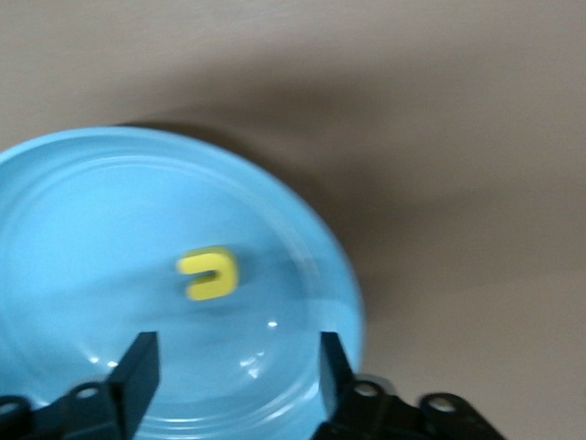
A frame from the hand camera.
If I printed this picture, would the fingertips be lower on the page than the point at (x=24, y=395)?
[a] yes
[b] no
[b]
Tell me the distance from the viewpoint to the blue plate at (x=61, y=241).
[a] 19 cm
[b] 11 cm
[a]
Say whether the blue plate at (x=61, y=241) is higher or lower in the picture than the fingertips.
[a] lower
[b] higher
[b]
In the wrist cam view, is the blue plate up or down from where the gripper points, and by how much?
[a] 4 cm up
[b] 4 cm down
[a]
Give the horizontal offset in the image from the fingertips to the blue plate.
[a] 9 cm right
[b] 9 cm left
[b]
